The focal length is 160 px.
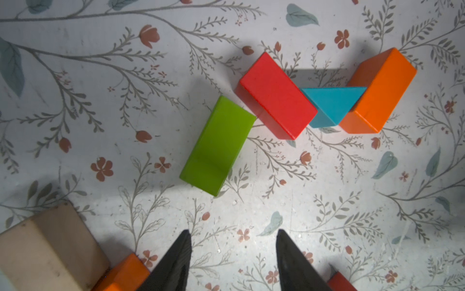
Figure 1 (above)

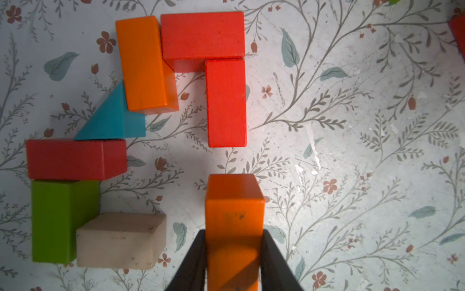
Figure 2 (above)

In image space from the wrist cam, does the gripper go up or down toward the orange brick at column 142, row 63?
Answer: Up
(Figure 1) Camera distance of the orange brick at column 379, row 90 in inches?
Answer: Roughly 5.1 inches
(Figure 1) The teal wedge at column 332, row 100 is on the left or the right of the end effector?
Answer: Right
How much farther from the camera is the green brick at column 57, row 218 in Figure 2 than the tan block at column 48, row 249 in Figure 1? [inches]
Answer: 0.9 inches
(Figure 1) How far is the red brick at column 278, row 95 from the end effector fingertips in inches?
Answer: Roughly 3.7 inches
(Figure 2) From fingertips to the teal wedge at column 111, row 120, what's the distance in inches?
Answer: Roughly 4.5 inches
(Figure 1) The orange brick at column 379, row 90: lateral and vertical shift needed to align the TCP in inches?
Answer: Right: 4.6 inches; up: 2.6 inches
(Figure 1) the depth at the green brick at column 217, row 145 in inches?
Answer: Roughly 4.4 inches
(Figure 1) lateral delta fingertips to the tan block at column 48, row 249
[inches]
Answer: Left: 4.5 inches
